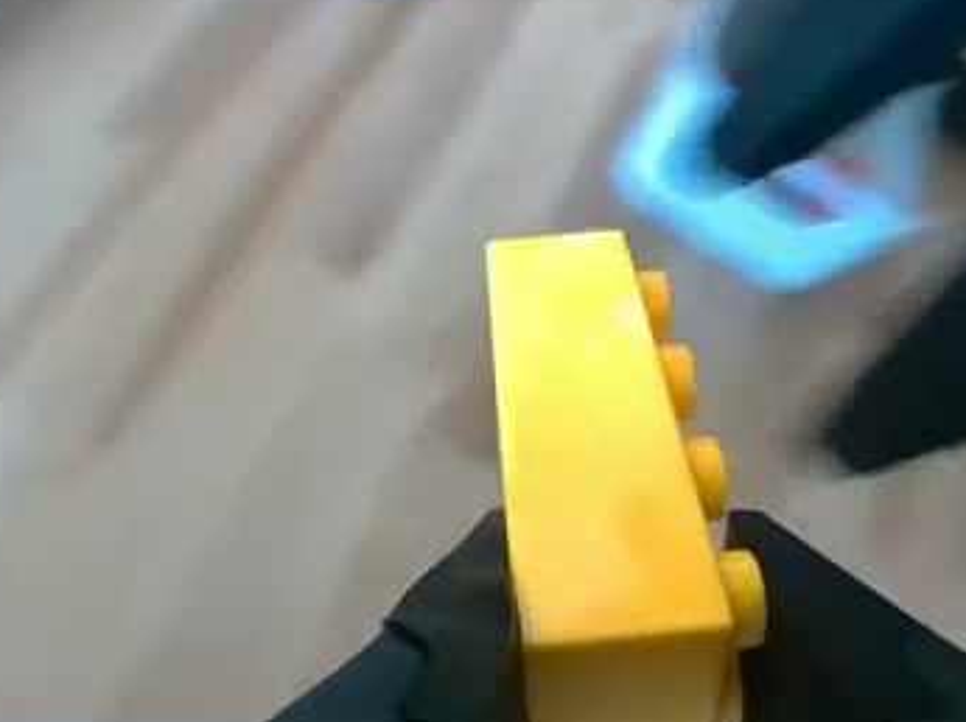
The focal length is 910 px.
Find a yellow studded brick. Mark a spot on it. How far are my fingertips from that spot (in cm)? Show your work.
Where the fingertips would meet: at (631, 561), depth ≈ 11.0 cm
Yellow studded brick: at (597, 451), depth ≈ 9.9 cm
Ahead = object depth − fingertip depth = 9.9 − 11.0 = -1.1 cm
Right of the fingertips ≈ -0.5 cm
Down from the fingertips ≈ -1.4 cm
Distance = √(ahead² + right² + down²) = √((-1.1)² + (-0.5)² + (-1.4)²) = 1.8 cm
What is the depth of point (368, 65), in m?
0.427
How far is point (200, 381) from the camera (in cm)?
33.6
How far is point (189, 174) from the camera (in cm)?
36.6
